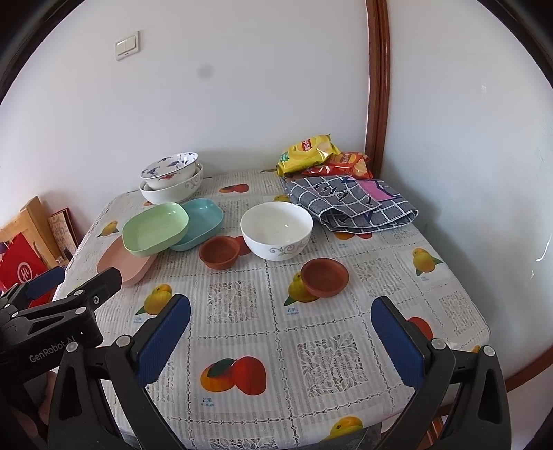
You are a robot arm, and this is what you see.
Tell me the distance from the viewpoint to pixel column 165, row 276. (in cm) 34.3 cm.
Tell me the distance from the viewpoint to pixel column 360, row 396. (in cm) 19.1 cm.
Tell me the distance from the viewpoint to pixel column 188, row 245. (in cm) 37.8 cm.
